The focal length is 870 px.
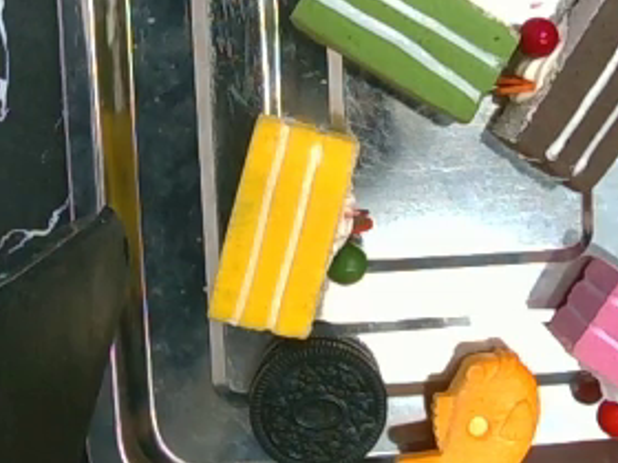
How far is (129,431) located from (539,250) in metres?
0.15

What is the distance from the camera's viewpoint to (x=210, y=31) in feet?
0.93

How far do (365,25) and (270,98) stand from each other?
0.05 meters

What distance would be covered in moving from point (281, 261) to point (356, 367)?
5.0cm

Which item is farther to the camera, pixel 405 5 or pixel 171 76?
pixel 171 76

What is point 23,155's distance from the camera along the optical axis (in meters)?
0.29

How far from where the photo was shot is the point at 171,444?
311 millimetres

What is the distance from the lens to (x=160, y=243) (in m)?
0.30

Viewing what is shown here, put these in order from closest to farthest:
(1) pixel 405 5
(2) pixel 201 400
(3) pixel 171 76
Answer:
(1) pixel 405 5 → (3) pixel 171 76 → (2) pixel 201 400

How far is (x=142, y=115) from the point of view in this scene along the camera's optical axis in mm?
289

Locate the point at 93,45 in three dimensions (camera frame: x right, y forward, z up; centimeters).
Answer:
(-6.8, 27.4, 5.9)

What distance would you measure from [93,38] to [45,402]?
176 mm

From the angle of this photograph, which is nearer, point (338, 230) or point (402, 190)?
point (338, 230)

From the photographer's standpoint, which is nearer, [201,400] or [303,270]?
[303,270]

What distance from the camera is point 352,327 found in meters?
0.30

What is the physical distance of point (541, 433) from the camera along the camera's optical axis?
0.31 meters

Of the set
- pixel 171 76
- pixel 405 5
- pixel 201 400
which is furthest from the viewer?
pixel 201 400

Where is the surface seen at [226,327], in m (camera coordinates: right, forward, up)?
(-0.027, 0.302, -0.032)

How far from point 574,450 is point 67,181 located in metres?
0.20

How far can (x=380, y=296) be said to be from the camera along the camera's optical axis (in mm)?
300

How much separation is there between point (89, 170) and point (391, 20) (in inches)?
4.27

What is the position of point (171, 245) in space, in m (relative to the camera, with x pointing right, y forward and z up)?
(-0.046, 0.297, -0.004)

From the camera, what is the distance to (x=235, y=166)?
0.957 feet
